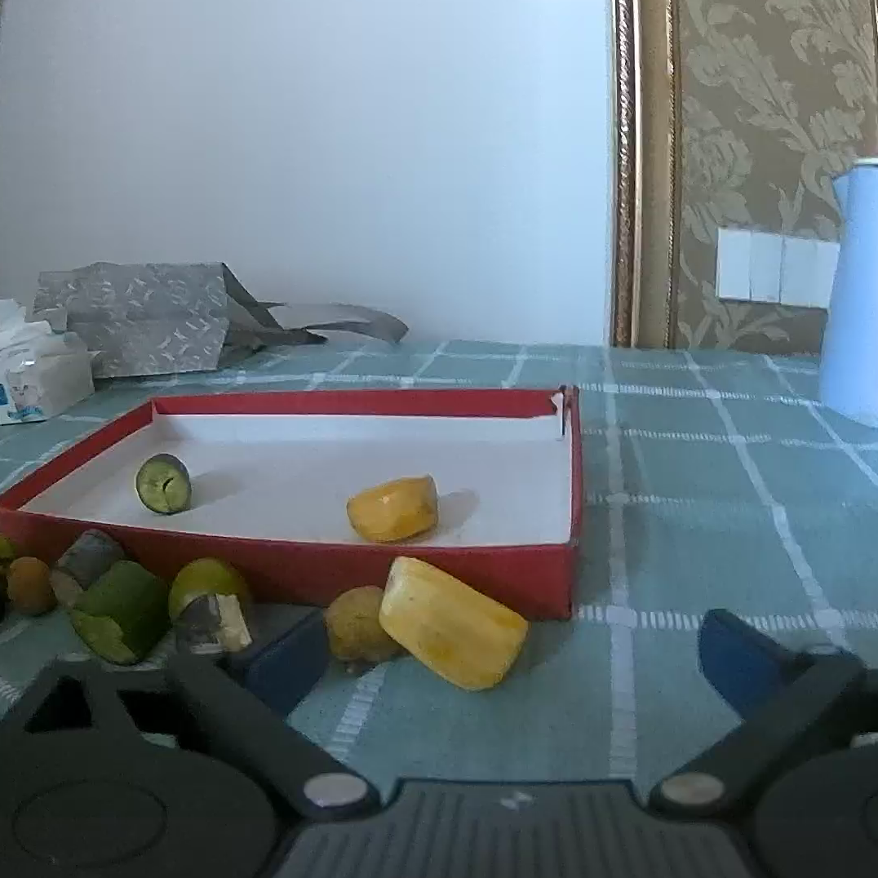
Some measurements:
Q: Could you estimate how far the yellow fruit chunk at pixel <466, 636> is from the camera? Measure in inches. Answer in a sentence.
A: The camera sees the yellow fruit chunk at pixel <466, 636> at a depth of 7.5 inches.
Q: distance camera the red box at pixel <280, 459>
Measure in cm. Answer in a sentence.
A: The camera is separated from the red box at pixel <280, 459> by 37.6 centimeters.
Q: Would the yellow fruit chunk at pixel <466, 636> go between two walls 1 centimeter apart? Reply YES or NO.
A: NO
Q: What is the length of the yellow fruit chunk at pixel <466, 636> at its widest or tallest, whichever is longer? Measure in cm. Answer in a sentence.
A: The object referred to as the yellow fruit chunk at pixel <466, 636> is roughly 4.8 centimeters long.
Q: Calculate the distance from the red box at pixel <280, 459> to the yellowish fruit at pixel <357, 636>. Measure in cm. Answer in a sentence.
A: Between the red box at pixel <280, 459> and the yellowish fruit at pixel <357, 636>, the distance is 20.7 centimeters.
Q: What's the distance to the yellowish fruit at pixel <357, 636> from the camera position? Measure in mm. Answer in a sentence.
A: The estimated depth of the yellowish fruit at pixel <357, 636> from the camera is 204 millimeters.
